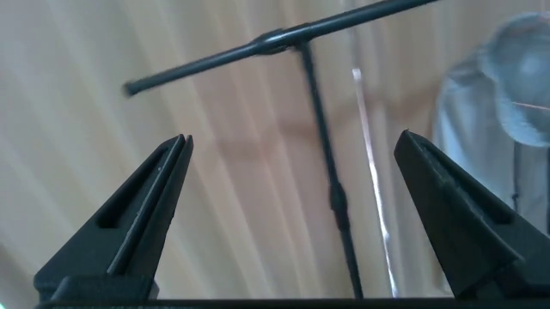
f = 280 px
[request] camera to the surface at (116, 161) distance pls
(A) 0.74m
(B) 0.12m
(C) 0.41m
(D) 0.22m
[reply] (A)
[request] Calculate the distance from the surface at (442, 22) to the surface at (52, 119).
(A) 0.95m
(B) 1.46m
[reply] (A)
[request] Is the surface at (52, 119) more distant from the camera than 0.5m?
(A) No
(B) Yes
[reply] (B)
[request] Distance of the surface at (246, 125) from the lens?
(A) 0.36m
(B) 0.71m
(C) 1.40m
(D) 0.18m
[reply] (B)
